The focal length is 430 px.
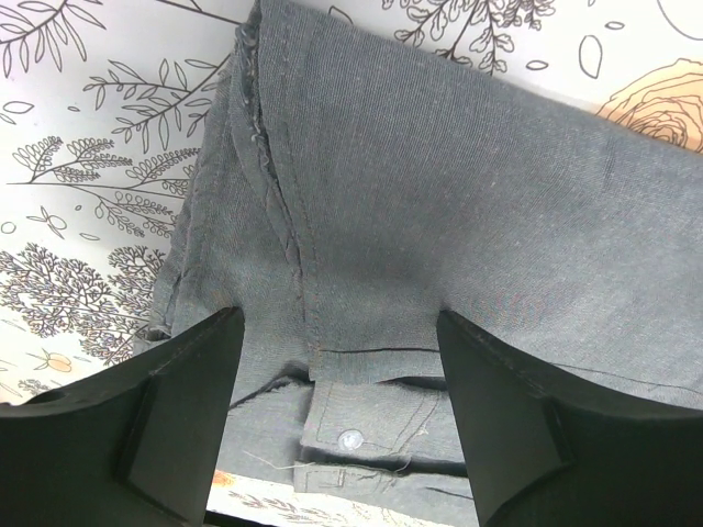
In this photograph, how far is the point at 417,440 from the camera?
196 millimetres

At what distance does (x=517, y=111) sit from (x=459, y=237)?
38mm

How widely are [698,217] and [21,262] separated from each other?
8.45 inches

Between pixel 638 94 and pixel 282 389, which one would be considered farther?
pixel 282 389

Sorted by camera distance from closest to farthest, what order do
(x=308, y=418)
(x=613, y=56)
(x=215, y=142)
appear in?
(x=613, y=56)
(x=215, y=142)
(x=308, y=418)

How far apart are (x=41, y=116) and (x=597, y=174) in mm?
147

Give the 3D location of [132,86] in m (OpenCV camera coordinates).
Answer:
(-0.054, -0.047, 0.110)

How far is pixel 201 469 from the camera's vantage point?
0.110m

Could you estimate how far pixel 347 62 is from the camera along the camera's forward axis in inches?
3.79

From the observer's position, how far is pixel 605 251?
4.75 inches

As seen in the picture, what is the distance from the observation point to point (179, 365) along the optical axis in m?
0.095

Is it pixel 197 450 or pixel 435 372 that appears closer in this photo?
pixel 197 450

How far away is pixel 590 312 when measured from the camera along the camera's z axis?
0.141 m

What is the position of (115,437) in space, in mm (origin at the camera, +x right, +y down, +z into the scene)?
(-37, 28, 69)

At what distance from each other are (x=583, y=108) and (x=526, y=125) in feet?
0.053

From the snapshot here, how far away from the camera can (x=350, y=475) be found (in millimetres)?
212

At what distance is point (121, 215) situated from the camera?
138 millimetres

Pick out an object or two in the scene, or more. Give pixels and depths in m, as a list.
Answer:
- buttoned cuff (349,437): 0.196 m
